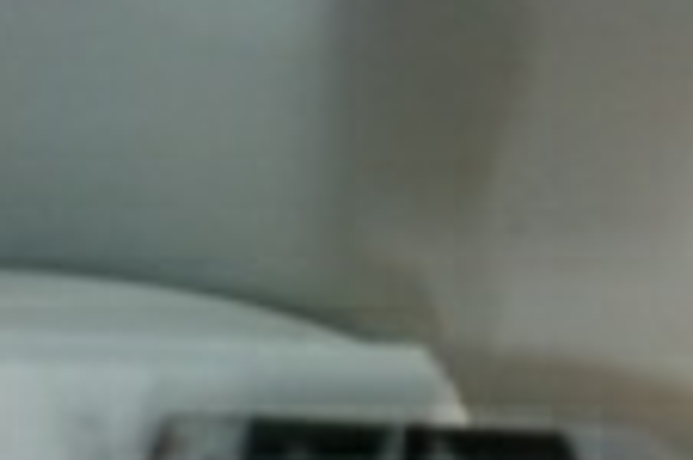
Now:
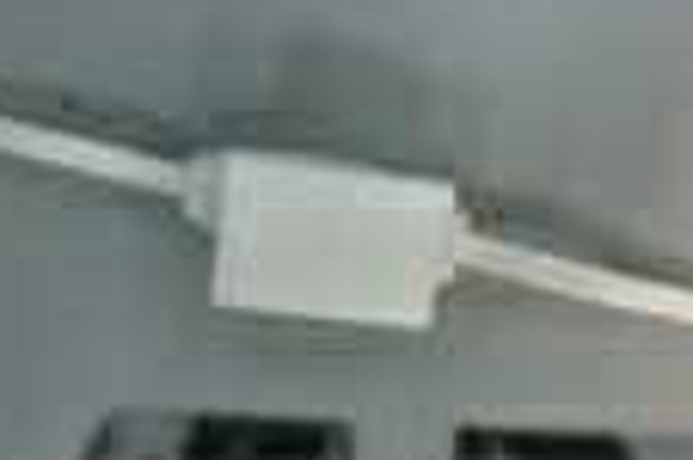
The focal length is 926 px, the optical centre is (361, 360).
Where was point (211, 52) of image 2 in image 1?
out of view
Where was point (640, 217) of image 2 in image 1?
out of view
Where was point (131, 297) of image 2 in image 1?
out of view
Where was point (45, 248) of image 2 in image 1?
out of view
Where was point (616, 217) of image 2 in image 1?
out of view
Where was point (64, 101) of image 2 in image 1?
out of view
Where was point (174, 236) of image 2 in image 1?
out of view
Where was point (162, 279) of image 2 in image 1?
out of view
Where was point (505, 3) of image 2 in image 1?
out of view
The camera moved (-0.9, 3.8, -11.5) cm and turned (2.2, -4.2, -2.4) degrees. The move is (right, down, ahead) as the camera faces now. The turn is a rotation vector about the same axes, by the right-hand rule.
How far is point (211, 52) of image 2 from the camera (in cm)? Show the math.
In image 1: out of view, so can't triangulate
Estimated depth ≈ 18.9 cm
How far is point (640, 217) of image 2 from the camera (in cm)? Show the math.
In image 1: out of view, so can't triangulate
Estimated depth ≈ 19.6 cm
